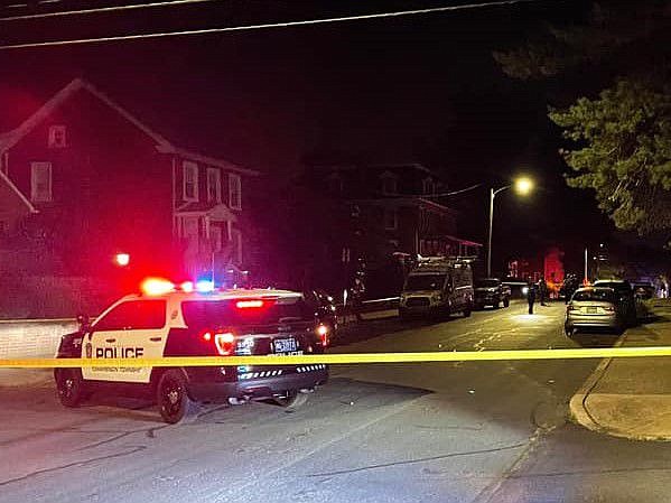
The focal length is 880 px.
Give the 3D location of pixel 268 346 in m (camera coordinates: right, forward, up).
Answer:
(-0.83, 10.87, -1.18)

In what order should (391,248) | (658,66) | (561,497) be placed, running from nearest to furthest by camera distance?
(561,497) < (658,66) < (391,248)

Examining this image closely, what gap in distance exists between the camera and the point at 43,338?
66.2 ft

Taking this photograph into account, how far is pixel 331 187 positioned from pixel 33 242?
126ft

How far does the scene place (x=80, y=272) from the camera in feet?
101

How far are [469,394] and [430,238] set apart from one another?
177 ft

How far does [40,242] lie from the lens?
29.1 m

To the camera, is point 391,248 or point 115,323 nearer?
point 115,323

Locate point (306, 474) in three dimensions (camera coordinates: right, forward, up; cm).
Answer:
(-27, 805, -204)

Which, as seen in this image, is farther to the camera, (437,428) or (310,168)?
(310,168)

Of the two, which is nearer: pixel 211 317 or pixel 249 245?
pixel 211 317

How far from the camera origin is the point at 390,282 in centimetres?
4700

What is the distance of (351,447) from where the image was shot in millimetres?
9266

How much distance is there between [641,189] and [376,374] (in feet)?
18.4

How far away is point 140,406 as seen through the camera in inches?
486

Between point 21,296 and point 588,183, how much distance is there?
14412 millimetres

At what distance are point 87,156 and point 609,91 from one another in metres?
30.1

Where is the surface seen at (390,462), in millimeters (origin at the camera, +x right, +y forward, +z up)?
(534, 8547, -2048)

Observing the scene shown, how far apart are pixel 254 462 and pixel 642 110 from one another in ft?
25.9

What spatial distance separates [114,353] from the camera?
1167cm

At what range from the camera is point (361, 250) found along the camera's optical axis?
154ft

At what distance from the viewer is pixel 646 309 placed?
123ft

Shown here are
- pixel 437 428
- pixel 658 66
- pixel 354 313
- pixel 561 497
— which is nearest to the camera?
pixel 561 497
